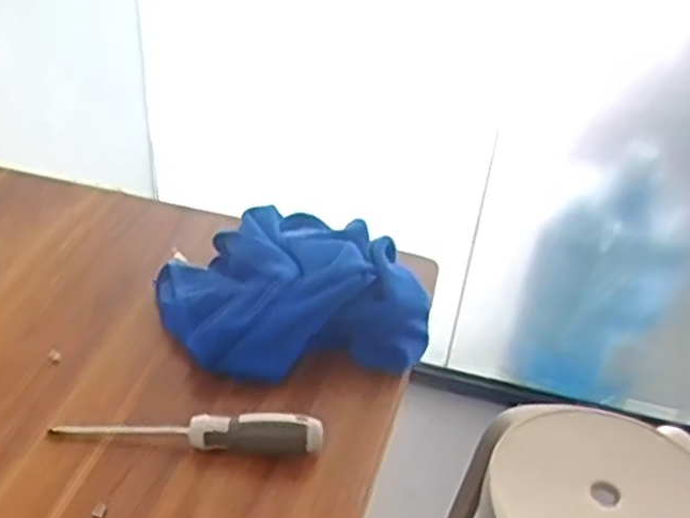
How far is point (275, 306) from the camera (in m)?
0.613
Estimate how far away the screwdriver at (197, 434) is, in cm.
54.9
